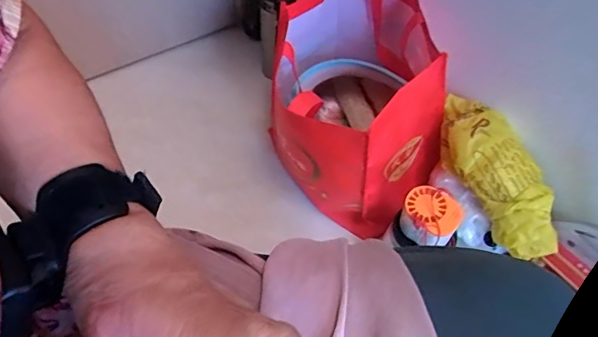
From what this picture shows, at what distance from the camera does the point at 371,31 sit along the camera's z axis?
2.673ft

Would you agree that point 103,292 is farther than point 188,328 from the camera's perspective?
Yes

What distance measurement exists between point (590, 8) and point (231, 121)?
616mm

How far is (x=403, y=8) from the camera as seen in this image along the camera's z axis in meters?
0.747

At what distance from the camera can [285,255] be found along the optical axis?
298mm

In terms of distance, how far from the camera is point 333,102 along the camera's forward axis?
0.876m

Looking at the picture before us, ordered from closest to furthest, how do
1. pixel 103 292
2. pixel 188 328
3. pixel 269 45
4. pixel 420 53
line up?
1. pixel 188 328
2. pixel 103 292
3. pixel 420 53
4. pixel 269 45

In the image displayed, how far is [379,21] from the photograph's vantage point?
0.793 meters

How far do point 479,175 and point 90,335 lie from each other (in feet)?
1.672

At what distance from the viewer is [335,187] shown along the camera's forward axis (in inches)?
27.22

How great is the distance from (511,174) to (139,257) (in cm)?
50.3

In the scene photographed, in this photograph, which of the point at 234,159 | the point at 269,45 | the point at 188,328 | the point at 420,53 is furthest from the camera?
the point at 269,45

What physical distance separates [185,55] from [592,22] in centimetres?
79.6

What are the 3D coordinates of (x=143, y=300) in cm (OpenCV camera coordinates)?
(-6.3, 5.3, 19.7)

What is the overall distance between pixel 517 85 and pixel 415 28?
0.225 metres

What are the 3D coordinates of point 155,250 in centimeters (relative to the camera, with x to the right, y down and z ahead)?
(-6.5, 3.7, 22.1)

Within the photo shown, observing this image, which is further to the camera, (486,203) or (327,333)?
(486,203)

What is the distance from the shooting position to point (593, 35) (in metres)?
0.634

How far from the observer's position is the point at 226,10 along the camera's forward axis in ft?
3.663

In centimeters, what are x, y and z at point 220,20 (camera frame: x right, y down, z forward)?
(-18.2, -34.3, 112.9)

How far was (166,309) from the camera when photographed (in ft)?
0.628

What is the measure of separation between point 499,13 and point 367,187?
33.0 centimetres

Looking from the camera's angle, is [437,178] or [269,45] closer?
[437,178]
